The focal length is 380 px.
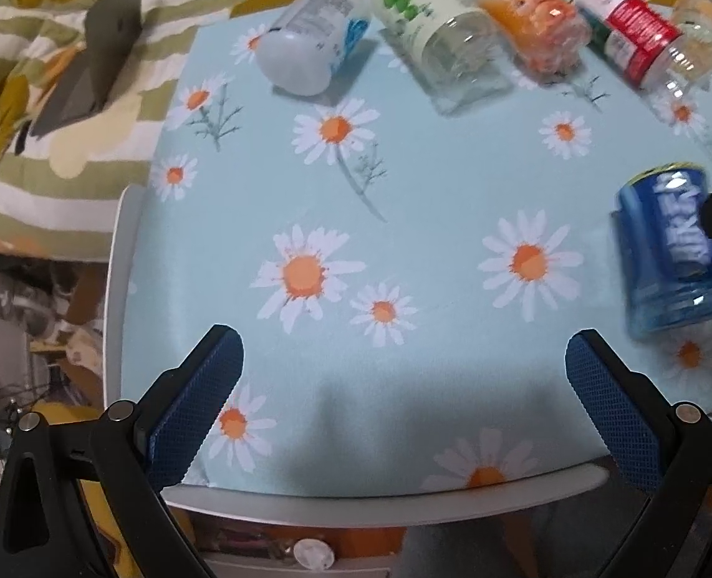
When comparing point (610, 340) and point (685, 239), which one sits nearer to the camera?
point (685, 239)

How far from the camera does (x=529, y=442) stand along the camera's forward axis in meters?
0.185

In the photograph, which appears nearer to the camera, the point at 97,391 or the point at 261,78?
the point at 261,78

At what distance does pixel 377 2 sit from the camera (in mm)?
224

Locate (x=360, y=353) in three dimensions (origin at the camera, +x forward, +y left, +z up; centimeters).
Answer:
(21.3, -0.2, -3.6)

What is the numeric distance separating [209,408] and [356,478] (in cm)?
13.0

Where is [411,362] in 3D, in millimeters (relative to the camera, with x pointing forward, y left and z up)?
(207, -29, -41)

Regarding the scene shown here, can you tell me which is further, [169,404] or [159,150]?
[159,150]

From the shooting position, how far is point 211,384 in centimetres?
9.8

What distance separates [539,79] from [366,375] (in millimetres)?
244

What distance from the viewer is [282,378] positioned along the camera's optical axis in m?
0.216

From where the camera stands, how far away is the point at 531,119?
0.747ft

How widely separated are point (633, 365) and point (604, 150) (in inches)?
5.86

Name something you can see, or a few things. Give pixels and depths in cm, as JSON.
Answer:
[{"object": "counter", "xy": [440, 225], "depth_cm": 22.2}, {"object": "daisy-print cloth", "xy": [346, 188], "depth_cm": 23.6}]

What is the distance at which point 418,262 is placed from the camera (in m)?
0.219

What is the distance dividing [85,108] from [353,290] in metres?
0.704

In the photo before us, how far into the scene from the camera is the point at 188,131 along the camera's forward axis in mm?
268

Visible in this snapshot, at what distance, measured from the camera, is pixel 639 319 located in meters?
0.171
